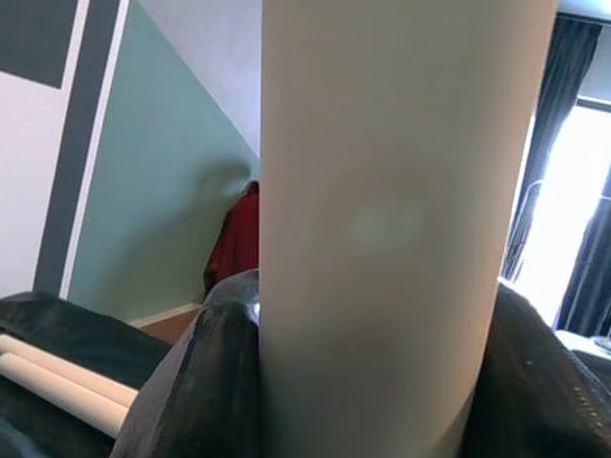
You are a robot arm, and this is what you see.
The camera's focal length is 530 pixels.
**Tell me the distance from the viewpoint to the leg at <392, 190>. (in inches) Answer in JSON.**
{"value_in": 2.3}

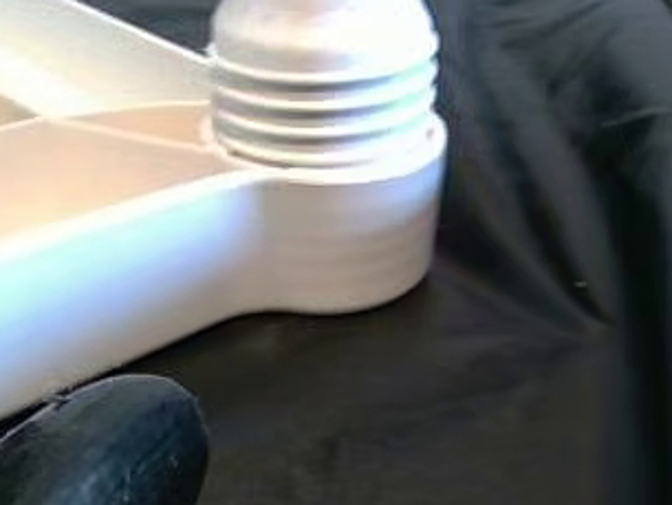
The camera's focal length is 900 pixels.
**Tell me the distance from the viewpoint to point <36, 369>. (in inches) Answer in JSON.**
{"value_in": 6.1}

